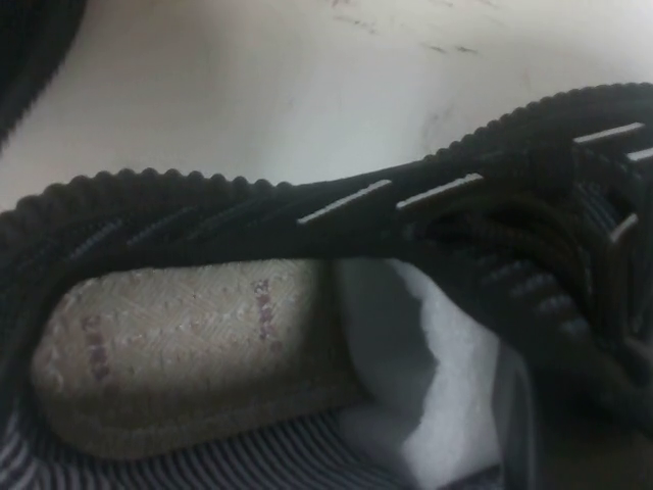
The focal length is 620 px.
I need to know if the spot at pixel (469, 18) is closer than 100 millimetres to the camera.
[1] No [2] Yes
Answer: 1
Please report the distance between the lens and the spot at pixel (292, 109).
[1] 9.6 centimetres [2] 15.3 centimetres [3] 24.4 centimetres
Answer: 3
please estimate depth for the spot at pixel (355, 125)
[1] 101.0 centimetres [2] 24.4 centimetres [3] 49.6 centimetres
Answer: 2
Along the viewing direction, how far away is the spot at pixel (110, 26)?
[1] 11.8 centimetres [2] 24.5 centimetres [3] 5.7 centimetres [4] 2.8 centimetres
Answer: 2
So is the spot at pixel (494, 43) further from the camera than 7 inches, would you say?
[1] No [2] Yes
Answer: 2
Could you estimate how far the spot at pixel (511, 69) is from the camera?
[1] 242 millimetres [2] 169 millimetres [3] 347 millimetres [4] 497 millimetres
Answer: 1
